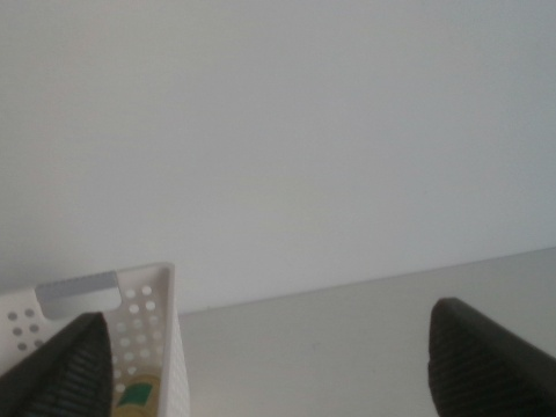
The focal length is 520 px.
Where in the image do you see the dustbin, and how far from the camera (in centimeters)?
(138, 313), 48.4 centimeters

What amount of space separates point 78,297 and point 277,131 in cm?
27.2

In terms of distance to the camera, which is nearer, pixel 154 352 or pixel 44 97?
pixel 154 352

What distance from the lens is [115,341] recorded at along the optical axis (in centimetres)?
49.0

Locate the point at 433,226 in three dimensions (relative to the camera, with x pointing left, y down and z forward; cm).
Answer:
(-19.4, 2.2, 65.9)

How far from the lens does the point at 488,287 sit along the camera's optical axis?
639mm

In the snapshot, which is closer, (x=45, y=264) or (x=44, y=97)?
(x=44, y=97)

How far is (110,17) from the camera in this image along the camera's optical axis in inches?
20.38

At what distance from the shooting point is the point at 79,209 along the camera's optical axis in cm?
59.8

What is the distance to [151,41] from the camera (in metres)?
0.532

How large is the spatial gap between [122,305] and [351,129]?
0.313 metres

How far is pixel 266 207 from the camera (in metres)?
0.628

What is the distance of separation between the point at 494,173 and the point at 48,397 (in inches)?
24.88

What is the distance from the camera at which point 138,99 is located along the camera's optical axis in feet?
1.819

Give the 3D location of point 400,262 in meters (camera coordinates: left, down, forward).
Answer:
(-0.156, 0.069, 0.674)

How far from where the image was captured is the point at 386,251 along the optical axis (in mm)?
667

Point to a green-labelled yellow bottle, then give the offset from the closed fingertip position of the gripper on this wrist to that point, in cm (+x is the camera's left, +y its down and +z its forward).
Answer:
(136, 397), offset (12.1, 13.2, 32.5)

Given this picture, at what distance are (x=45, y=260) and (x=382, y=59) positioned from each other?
1.482 feet
